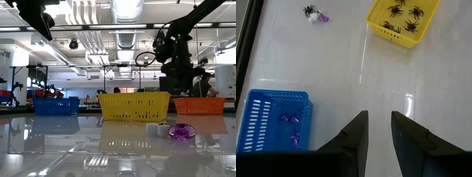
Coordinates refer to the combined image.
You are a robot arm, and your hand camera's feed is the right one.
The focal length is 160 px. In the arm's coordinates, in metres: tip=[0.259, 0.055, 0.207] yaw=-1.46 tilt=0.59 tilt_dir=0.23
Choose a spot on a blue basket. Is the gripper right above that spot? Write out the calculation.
Blue basket: pixel (259, 118)
Going straight down, the gripper lands at: (380, 125)
Gap right in the picture ≈ -0.231 m
Gap up in the picture ≈ 0.012 m
Picture right, in the arm's axes = (cos(yaw), sin(yaw)) = (cos(-1.46), sin(-1.46)) = (0.111, -0.994)
Picture up, in the arm's axes = (-sin(yaw), cos(yaw)) = (0.994, 0.111)
Move = gap right × picture right + gap up × picture up = -0.231 × (0.111, -0.994) + 0.012 × (0.994, 0.111) = (-0.014, 0.231) m
Target = tip + move = (0.259, 0.055) + (-0.014, 0.231) = (0.245, 0.286) m
Distance to move = √((-0.014)² + 0.231²) = 0.231 m
Lined up (within 0.02 m)? 0.231 ≥ 0.02, so no
